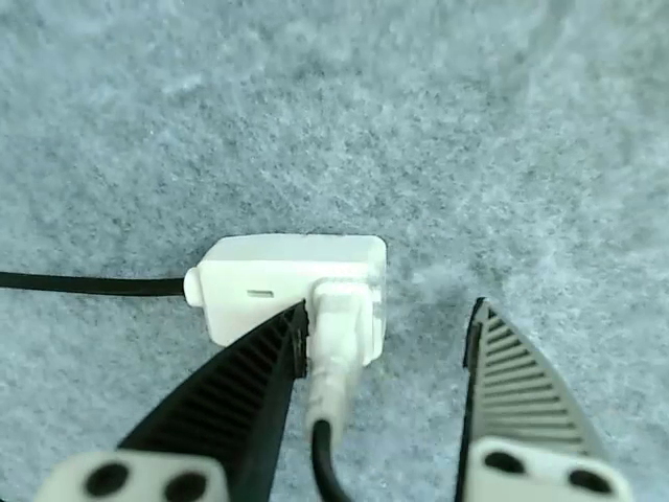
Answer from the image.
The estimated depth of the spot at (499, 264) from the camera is five inches.
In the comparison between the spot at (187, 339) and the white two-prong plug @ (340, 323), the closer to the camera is the white two-prong plug @ (340, 323).
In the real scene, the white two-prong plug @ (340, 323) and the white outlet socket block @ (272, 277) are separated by one inch, point to point.
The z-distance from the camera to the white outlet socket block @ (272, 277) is five inches.
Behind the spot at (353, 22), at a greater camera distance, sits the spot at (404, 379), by two inches.
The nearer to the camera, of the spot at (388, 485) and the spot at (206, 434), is the spot at (206, 434).
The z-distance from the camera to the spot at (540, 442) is three inches.
